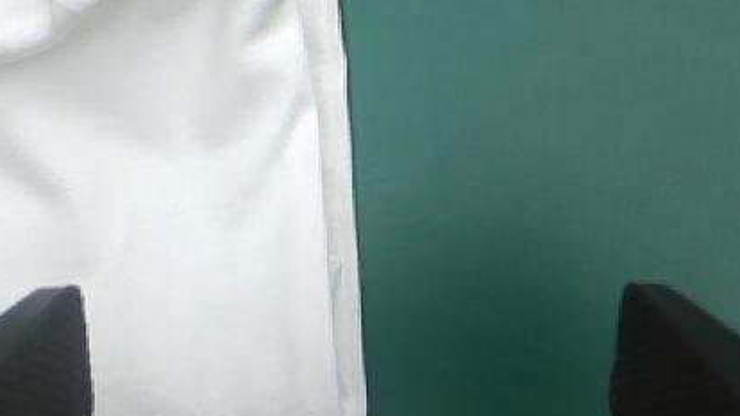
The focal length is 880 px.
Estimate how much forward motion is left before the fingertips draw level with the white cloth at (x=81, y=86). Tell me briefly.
Estimated 121 mm.
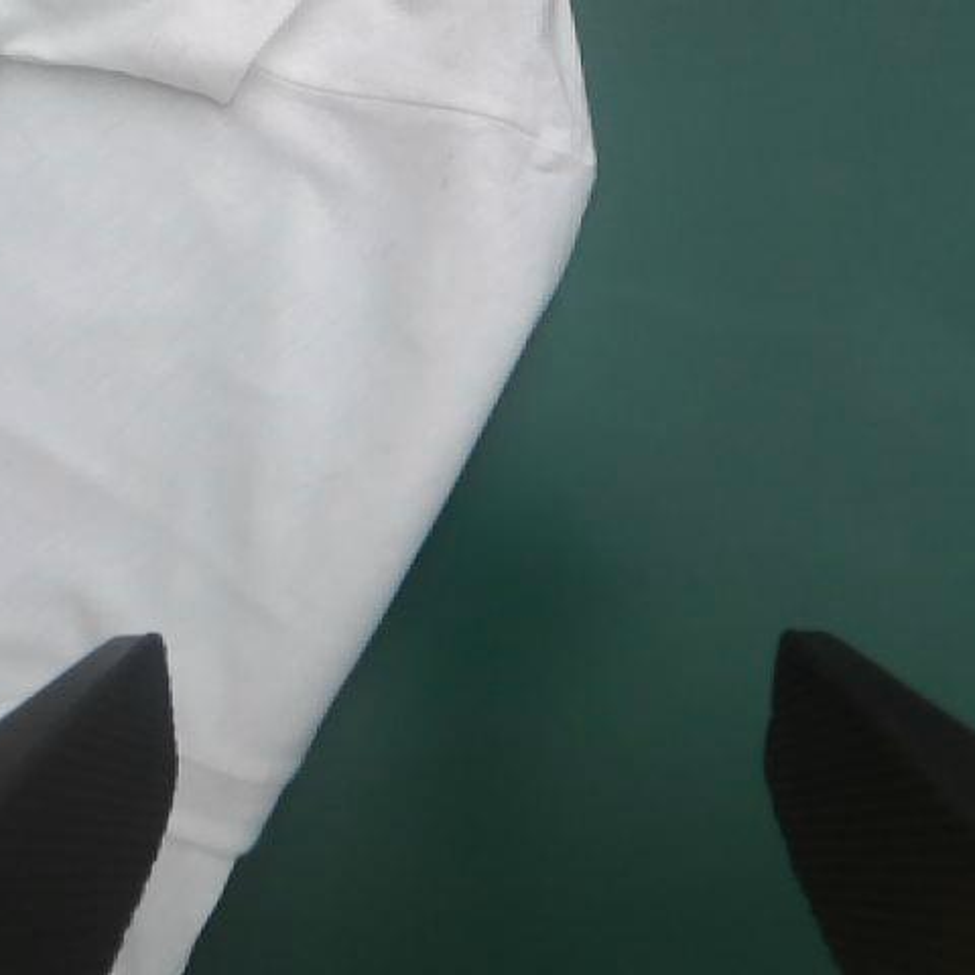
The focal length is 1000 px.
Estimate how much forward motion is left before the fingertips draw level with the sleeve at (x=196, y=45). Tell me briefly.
Estimated 187 mm.
